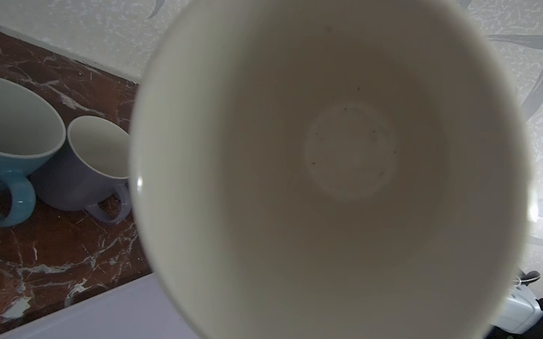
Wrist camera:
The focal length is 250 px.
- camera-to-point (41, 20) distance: 18.1 inches.
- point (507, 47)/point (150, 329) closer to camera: Point (150, 329).
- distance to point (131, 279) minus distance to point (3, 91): 4.2 inches.
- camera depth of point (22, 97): 10.8 inches.
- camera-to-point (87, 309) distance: 12.1 inches.
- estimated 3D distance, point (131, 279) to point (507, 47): 37.8 inches.
